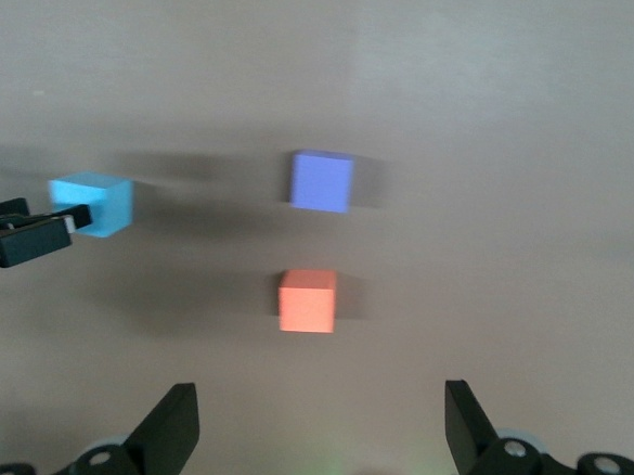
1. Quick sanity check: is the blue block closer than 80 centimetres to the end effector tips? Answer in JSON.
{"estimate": true}
